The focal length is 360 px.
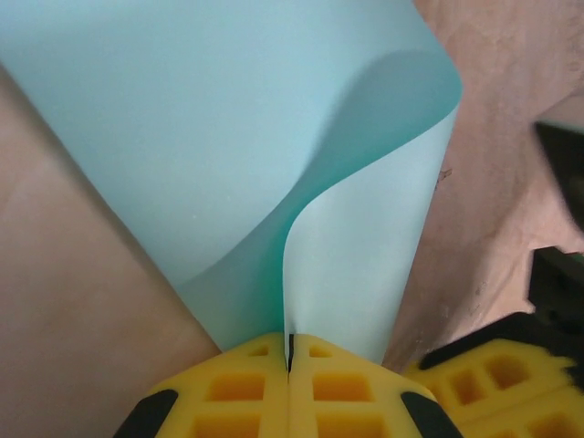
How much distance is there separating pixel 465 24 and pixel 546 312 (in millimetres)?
108

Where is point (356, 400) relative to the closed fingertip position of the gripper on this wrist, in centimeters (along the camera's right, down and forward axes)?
(1.4, 0.2, -2.1)

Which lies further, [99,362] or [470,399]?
[470,399]

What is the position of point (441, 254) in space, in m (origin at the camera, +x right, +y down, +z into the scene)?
(0.062, 0.013, 0.143)

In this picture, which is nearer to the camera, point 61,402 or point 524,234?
point 61,402

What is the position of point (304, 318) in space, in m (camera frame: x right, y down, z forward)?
(0.005, 0.025, 0.094)

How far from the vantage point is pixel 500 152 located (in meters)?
0.164

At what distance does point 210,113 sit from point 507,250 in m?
0.179

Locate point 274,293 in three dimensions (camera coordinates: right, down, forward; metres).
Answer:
(-0.003, 0.017, 0.087)

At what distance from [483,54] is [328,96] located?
0.091 metres

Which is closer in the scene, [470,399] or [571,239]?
[470,399]

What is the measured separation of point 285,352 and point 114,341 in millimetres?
35

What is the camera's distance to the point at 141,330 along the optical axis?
0.072 metres

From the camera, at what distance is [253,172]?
80mm

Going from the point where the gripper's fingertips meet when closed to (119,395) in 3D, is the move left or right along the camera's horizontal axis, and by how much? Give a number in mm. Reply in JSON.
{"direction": "left", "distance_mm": 34}

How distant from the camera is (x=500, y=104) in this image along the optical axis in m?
0.157

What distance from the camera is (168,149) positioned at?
68mm

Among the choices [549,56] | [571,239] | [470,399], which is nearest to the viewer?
[470,399]

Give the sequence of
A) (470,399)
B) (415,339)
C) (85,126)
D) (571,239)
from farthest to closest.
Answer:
(571,239) > (415,339) > (470,399) > (85,126)

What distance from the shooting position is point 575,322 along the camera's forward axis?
0.107m

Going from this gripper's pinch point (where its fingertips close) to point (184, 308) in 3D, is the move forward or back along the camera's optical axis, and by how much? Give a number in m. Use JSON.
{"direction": "back", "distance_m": 0.017}

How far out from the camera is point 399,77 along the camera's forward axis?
0.348 feet

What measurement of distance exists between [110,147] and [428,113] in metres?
0.099

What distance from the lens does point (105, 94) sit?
0.061 metres

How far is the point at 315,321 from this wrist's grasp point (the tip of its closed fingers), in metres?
0.011

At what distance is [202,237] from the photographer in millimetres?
75

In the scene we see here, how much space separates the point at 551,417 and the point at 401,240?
0.058 metres
